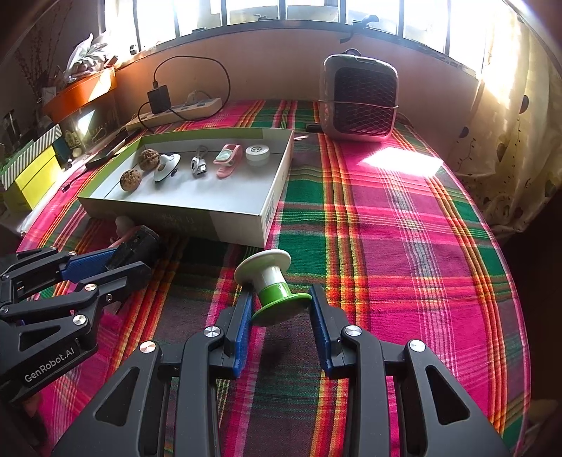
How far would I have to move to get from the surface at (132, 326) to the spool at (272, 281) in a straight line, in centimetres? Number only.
11.3

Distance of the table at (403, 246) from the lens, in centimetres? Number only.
16.3

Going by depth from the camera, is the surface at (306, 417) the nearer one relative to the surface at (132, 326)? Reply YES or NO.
YES

